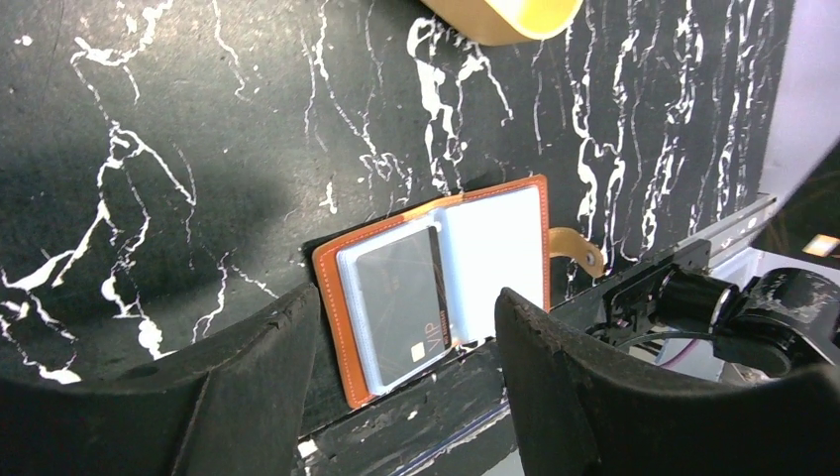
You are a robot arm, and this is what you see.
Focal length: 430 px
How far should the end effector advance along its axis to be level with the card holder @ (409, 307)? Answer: Projected onto the approach axis, the distance from the fingertips to the card holder @ (409, 307) comes to 48 mm.
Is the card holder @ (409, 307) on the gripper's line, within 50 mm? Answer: no
